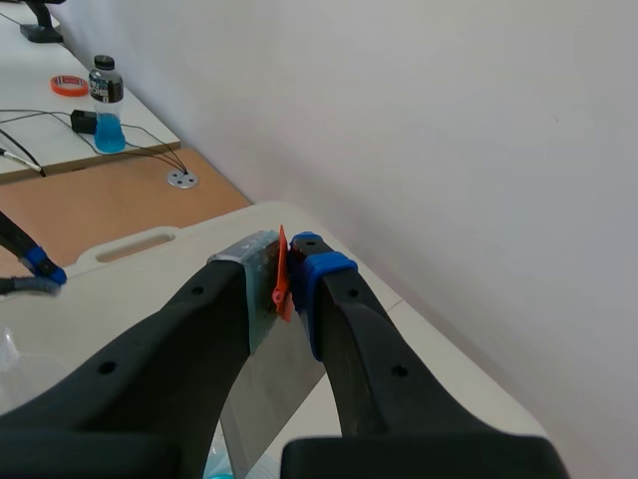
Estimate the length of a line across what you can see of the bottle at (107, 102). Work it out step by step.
Real size ≈ 22.2 cm
Edges: (103, 55), (112, 152)
Apparent size = sqrt((112 - 103)^2 + (152 - 55)^2) = 97 px
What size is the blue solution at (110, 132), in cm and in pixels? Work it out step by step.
Real size ≈ 9.0 cm
Edges: (110, 114), (110, 152)
Apparent size = 152 - 114 = 38 px
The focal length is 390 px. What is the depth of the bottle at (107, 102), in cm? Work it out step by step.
Depth = focal length * real size / apparent size = 390 * 22.2 / 97 = 89.3 cm
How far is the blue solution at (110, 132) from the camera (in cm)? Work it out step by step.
Depth = focal length * real size / apparent size = 390 * 9.0 / 38 = 92.4 cm
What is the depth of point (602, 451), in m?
0.604
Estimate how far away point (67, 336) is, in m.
0.402
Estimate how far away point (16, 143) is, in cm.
87.2
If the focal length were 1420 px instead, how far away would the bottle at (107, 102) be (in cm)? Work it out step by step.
Depth = focal length * real size / apparent size = 1420 * 22.2 / 97 = 325.0 cm
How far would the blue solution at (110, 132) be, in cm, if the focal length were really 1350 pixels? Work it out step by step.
Depth = focal length * real size / apparent size = 1350 * 9.0 / 38 = 319.7 cm
